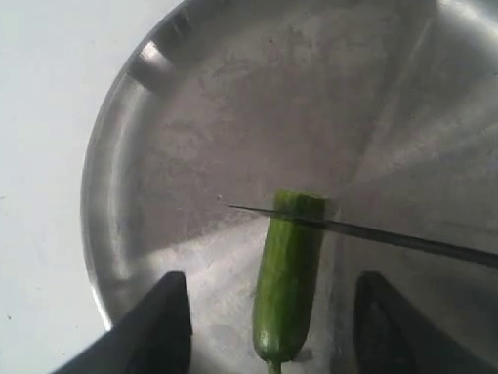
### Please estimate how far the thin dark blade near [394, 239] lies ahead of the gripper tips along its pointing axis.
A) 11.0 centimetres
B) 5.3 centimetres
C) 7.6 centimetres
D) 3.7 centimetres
A)

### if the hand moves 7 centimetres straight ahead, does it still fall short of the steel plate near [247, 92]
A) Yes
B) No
A)

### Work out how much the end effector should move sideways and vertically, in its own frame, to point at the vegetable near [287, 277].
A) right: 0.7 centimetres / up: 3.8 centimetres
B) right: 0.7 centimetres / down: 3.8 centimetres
B)

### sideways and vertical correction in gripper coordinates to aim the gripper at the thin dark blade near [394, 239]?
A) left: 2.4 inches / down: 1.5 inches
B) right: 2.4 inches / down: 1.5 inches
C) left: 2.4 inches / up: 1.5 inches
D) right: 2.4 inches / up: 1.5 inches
B)

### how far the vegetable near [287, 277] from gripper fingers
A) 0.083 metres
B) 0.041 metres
A)

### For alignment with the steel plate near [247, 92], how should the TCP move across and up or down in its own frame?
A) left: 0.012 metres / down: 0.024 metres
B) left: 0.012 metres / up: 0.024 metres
B)

